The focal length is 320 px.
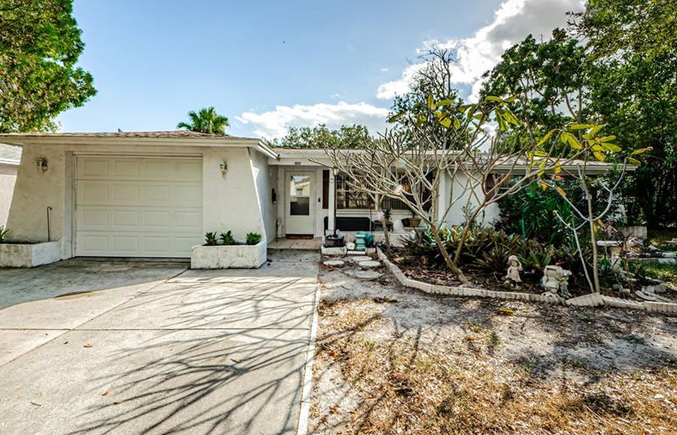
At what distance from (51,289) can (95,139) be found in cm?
322

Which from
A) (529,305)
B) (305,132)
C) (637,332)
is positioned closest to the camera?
(637,332)

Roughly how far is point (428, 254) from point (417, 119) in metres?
2.96

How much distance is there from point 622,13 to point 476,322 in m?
16.1

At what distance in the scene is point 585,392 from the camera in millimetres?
2730

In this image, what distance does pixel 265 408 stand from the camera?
2.40 metres

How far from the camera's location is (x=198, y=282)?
5860mm

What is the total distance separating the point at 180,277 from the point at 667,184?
20364mm

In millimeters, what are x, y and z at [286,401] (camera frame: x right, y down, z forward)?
(-398, 1385, 2485)

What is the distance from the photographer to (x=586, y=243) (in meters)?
6.37

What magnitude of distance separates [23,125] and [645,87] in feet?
69.8

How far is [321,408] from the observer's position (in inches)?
95.8

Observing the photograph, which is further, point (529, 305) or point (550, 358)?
point (529, 305)

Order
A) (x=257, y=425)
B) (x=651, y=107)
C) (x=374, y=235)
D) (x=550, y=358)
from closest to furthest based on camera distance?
(x=257, y=425)
(x=550, y=358)
(x=374, y=235)
(x=651, y=107)

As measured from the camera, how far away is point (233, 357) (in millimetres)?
3144

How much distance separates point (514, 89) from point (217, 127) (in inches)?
617

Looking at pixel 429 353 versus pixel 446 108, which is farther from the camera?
pixel 446 108

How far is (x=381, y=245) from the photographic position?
9130mm

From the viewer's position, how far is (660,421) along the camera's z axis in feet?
7.81

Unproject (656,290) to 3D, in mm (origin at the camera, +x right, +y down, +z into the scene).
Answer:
(5122, 1156, 5373)

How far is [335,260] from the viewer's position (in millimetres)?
7940

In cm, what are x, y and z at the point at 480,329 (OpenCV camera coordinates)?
(168, 133, 394)

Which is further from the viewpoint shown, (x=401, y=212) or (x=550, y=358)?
(x=401, y=212)
